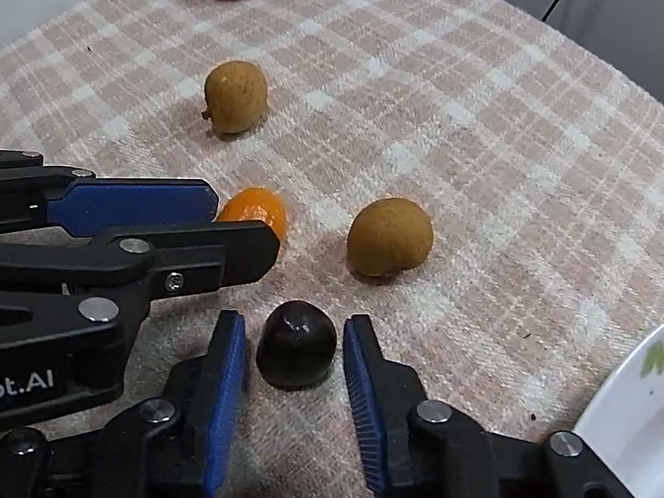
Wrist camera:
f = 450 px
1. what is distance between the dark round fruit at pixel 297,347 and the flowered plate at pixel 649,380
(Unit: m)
Roughly 0.103m.
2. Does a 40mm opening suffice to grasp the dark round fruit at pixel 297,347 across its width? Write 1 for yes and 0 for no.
1
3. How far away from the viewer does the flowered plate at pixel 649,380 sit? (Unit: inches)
Roughly 3.5in.
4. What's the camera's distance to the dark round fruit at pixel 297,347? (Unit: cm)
Roughly 11.5cm.
